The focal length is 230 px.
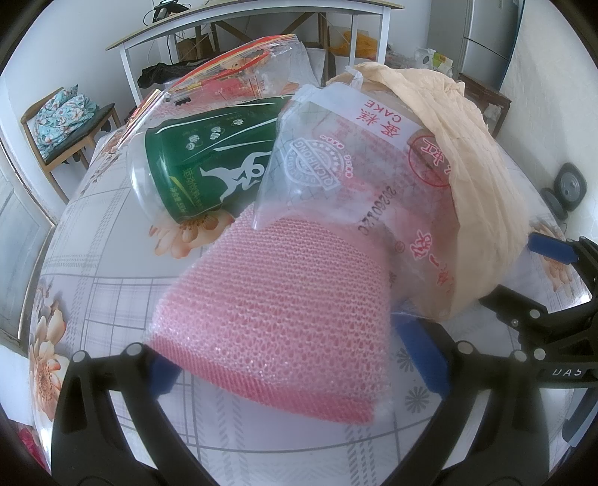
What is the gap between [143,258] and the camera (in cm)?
12.2

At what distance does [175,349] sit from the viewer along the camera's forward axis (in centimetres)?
5.3

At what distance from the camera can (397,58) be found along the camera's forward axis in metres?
1.25

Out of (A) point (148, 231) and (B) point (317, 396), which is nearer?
(B) point (317, 396)

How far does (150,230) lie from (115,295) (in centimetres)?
5.2

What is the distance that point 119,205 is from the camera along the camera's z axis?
151mm

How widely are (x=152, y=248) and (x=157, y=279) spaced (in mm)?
25

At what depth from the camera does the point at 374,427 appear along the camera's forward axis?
0.07 meters

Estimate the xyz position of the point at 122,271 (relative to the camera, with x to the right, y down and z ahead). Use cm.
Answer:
(-11.7, 1.9, 11.5)

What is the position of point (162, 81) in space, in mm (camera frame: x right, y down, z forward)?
(-766, -880, 852)

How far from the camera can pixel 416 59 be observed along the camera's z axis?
1177 millimetres

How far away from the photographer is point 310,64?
115.4cm

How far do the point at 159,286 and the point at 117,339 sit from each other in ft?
0.14

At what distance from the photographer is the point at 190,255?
0.12 m

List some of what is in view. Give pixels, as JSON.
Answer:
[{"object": "clear cake wrapper", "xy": [347, 164]}, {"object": "pink foam net sleeve", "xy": [283, 310]}, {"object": "flowered cushion", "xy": [63, 115]}, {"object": "green bottle", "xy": [209, 168]}, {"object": "red-printed clear bag", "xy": [231, 75]}]

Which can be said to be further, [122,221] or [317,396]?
[122,221]

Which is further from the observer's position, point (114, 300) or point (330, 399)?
point (114, 300)

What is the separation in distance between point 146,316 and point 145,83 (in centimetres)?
135.2
